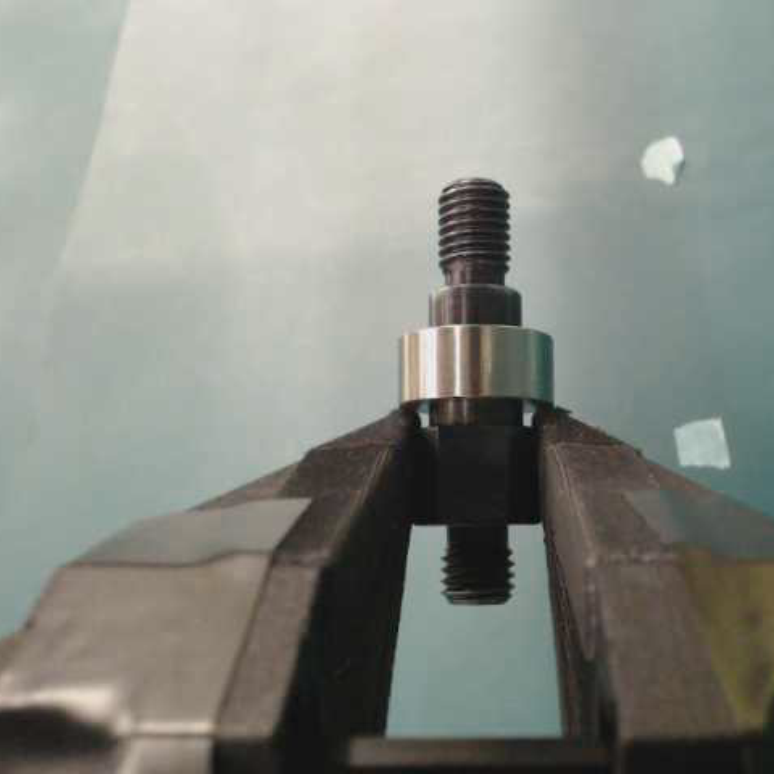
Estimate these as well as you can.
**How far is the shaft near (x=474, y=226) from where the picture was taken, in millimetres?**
160 millimetres

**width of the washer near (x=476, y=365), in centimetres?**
1.1 centimetres

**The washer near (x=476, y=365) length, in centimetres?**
2.3 centimetres

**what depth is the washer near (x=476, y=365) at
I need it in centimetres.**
15.5 centimetres

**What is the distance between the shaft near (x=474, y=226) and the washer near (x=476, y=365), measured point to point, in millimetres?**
22 millimetres

